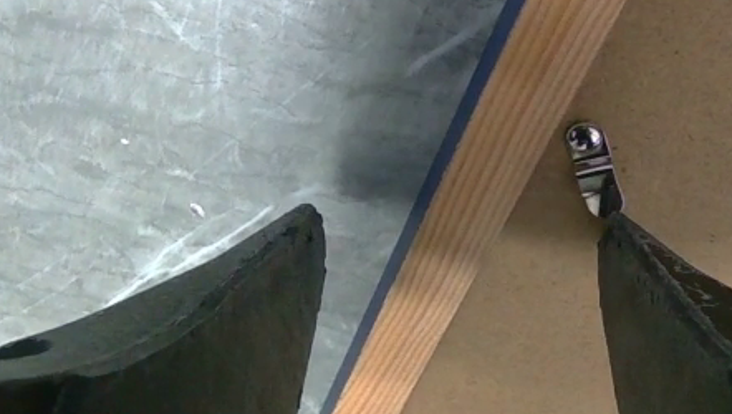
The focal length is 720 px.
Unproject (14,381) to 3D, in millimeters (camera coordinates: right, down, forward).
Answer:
(-28, 14, 65)

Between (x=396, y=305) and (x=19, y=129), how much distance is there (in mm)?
91

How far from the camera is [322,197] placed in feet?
0.55

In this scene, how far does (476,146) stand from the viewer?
12.8cm

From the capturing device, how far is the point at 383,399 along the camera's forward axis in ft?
0.59

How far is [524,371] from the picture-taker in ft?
0.60

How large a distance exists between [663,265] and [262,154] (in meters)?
0.09

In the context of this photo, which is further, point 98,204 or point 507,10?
point 98,204

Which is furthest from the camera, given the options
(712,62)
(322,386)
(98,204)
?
(322,386)

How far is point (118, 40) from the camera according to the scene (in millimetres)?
151

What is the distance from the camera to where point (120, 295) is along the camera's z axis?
0.20 metres

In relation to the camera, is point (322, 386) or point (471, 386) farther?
point (322, 386)

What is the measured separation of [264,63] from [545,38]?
6.1 centimetres

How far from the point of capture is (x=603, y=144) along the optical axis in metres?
0.14

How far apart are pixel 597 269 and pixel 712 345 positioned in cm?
8.4

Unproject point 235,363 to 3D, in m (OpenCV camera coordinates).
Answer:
(-0.017, 0.021, 0.104)

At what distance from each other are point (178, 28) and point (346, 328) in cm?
8.7

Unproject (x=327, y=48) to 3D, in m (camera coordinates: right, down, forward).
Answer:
(-0.007, -0.031, 0.143)

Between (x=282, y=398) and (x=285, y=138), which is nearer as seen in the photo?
(x=282, y=398)

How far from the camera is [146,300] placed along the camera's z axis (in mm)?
101

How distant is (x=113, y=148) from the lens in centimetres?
16.9

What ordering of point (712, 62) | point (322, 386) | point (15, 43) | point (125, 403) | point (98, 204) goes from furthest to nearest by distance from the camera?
point (322, 386) → point (98, 204) → point (15, 43) → point (712, 62) → point (125, 403)

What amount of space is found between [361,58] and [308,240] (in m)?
0.04
